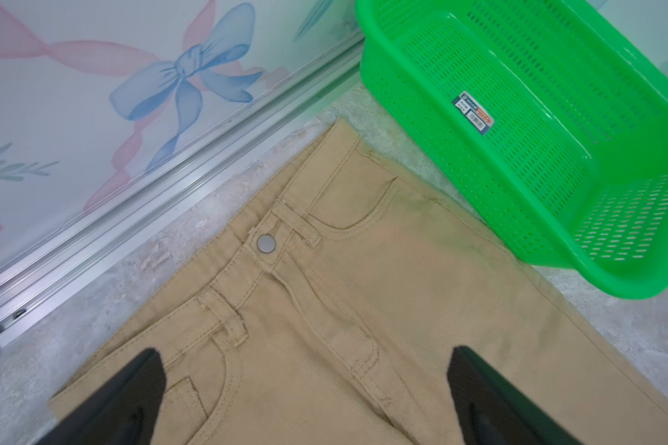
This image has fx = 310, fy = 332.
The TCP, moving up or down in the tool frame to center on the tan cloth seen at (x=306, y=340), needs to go 0.15 m down.
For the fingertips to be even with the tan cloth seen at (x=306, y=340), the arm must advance 0.13 m.
